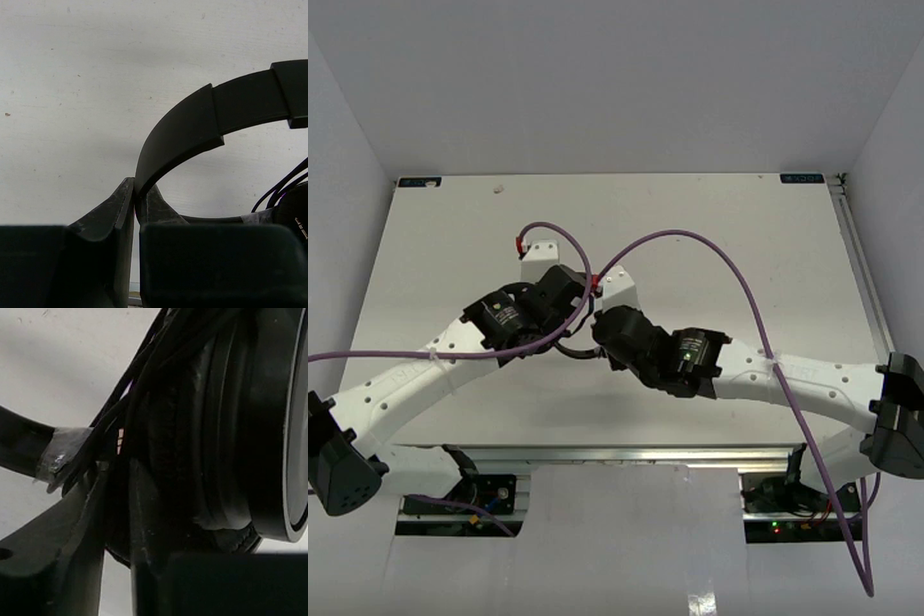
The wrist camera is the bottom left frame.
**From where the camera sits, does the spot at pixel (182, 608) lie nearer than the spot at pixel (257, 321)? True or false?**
true

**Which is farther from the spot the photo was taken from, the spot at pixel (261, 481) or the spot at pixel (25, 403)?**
the spot at pixel (25, 403)

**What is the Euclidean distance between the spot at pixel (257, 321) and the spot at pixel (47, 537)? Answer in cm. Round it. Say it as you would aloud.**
eight centimetres

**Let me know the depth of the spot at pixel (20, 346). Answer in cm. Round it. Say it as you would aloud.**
thirty-one centimetres

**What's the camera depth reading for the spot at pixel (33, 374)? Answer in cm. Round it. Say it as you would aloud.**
thirty-one centimetres

